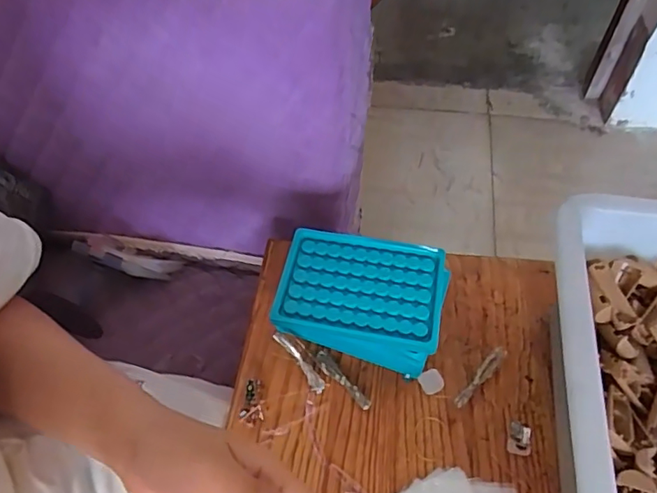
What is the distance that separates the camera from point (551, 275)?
511 millimetres

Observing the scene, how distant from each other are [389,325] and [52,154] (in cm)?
40.1

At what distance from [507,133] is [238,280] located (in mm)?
1131

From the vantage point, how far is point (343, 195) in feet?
1.839

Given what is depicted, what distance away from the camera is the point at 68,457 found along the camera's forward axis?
367 millimetres

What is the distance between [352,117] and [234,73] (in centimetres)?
12.4

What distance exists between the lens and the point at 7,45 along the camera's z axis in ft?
1.555

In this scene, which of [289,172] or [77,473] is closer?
[77,473]

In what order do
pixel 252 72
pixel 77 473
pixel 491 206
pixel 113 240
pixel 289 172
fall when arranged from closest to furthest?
pixel 77 473, pixel 252 72, pixel 289 172, pixel 113 240, pixel 491 206

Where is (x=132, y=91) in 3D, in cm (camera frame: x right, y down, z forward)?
(-18.3, -14.5, 48.1)

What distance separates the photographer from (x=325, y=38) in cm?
42.3

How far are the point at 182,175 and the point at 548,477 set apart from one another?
1.407 feet

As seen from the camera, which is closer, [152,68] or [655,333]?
[655,333]

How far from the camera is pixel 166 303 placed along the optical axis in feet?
1.950

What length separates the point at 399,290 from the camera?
1.419ft

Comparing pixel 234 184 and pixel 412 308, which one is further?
pixel 234 184

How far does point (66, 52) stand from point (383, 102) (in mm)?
1119

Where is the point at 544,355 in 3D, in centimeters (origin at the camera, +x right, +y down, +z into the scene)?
(18.9, 9.5, 46.3)

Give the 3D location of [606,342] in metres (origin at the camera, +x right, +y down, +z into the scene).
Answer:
(0.204, 0.070, 0.389)

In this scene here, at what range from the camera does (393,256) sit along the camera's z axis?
17.83 inches

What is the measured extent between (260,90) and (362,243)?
160 mm

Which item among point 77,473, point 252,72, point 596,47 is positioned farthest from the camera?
point 596,47

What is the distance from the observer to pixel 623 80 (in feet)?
4.891
